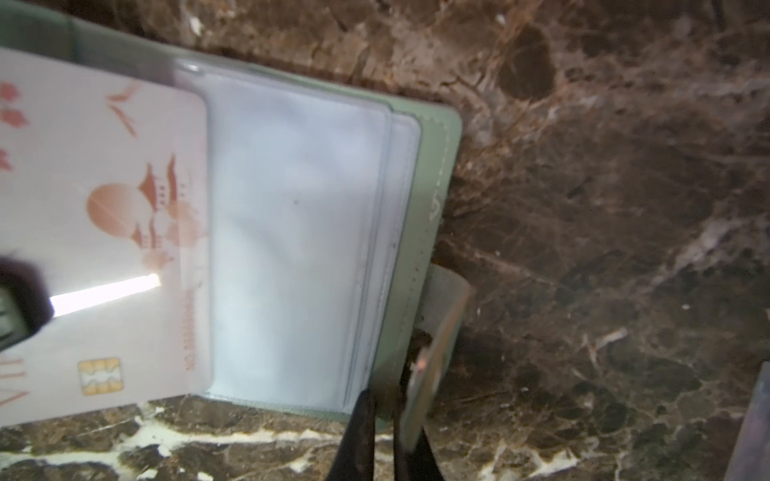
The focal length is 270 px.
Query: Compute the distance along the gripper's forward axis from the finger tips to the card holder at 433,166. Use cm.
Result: The card holder at 433,166 is 1.8 centimetres ahead.
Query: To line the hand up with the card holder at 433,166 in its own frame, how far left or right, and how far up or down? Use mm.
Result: Aligning the claw with the card holder at 433,166 in the gripper's own frame takes 16 millimetres right and 72 millimetres up.
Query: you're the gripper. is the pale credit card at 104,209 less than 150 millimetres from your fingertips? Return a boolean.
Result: True
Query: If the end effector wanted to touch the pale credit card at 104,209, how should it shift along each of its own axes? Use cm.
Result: Move the gripper 7.1 centimetres left, 6.5 centimetres up and 0.6 centimetres forward.
